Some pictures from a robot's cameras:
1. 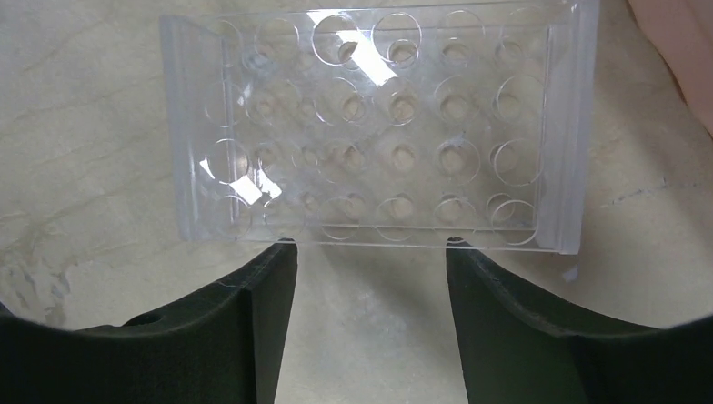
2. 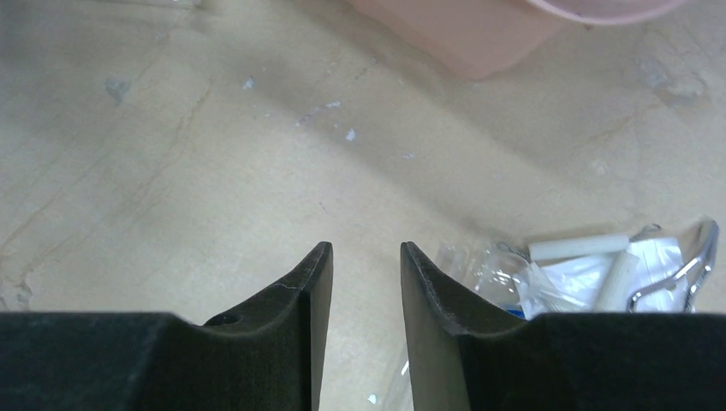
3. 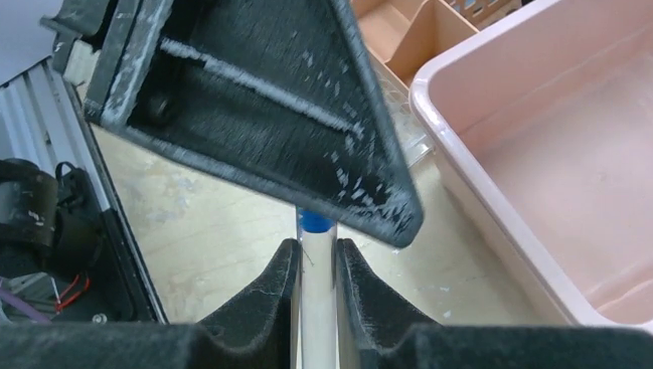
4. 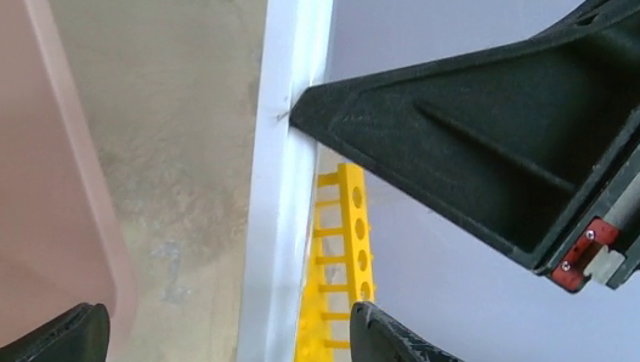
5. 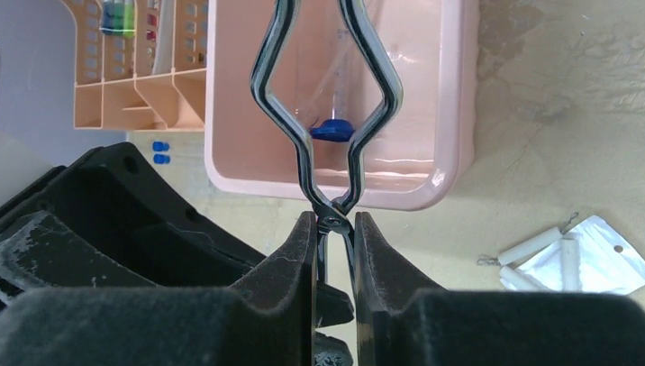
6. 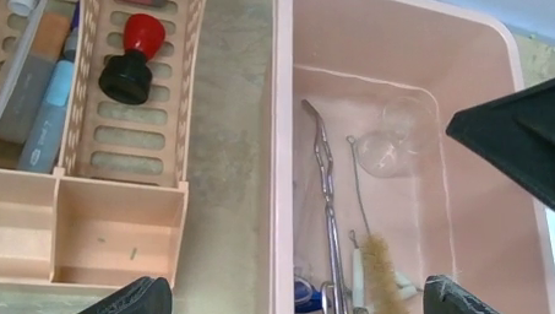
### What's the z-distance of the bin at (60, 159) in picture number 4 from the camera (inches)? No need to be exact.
Around 8 in

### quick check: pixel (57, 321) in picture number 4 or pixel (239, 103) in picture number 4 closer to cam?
Pixel (57, 321) in picture number 4

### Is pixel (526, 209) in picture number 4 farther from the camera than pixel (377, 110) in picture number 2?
Nope

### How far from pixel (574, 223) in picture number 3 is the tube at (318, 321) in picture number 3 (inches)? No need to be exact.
Around 13 in

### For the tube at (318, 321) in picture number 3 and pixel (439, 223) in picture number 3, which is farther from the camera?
Pixel (439, 223) in picture number 3

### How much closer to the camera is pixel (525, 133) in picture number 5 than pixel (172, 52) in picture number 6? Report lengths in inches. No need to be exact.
8 in

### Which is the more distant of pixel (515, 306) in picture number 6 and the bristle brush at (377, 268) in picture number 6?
The bristle brush at (377, 268) in picture number 6

